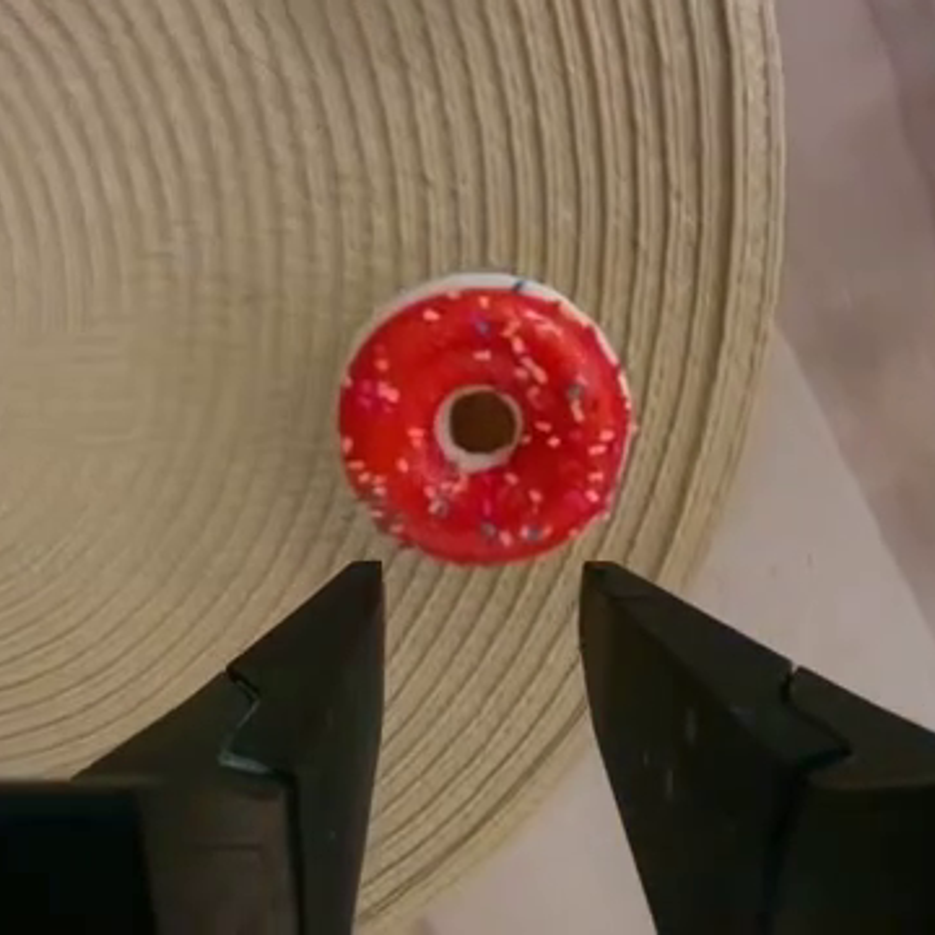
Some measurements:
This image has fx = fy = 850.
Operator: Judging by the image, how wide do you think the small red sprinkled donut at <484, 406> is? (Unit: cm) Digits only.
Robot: 5
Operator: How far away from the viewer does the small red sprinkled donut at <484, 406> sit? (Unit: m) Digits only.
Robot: 0.14
